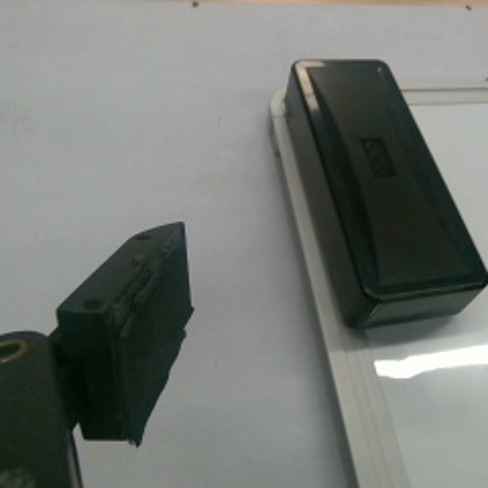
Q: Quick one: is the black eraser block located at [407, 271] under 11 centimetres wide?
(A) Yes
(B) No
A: A
